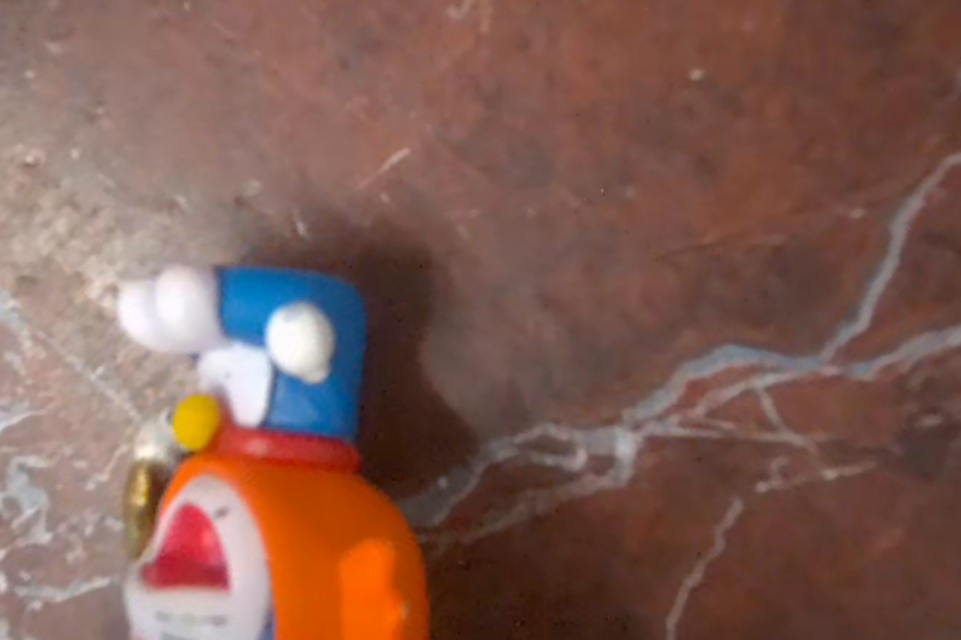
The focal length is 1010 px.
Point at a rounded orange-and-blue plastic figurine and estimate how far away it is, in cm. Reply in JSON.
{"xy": [278, 615], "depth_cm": 8.3}
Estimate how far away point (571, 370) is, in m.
0.104
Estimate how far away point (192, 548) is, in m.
0.088
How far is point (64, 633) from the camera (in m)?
0.119
